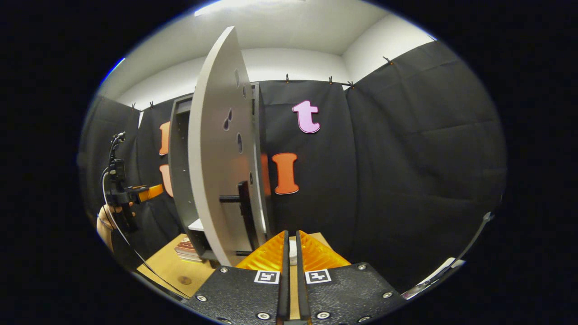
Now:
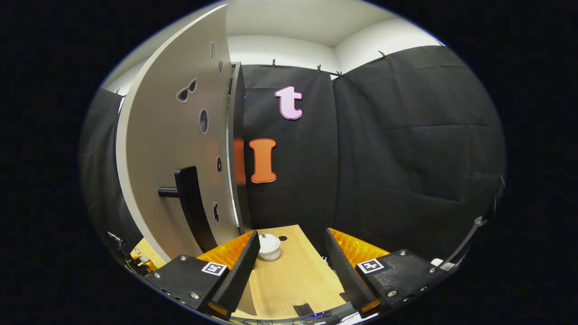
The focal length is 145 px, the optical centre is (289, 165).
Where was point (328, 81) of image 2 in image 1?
[341, 92]
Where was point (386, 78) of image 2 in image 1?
[394, 85]
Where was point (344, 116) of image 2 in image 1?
[359, 126]
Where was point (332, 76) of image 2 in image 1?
[344, 87]
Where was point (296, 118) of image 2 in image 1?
[315, 132]
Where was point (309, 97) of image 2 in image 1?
[325, 110]
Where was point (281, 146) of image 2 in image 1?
[302, 159]
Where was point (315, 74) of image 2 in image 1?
[328, 86]
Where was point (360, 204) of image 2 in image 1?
[379, 210]
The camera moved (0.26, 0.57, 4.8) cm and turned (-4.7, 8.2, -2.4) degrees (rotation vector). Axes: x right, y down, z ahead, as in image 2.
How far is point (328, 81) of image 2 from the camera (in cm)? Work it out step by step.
Same point in image 1: (341, 92)
Lens distortion: too large to triangulate
Depth by eye ≈ 78.8 cm
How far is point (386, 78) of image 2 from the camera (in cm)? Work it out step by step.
Same point in image 1: (394, 85)
Lens distortion: too large to triangulate
Depth by eye ≈ 48.0 cm
